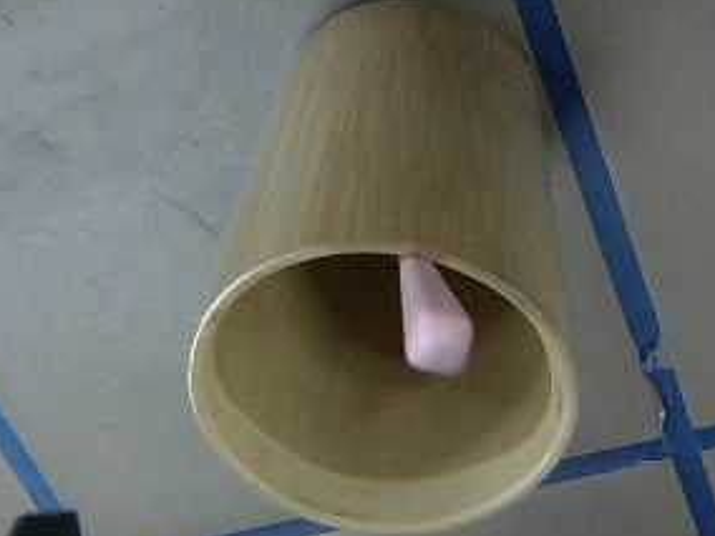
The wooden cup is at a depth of 26cm.
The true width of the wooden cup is 8cm.
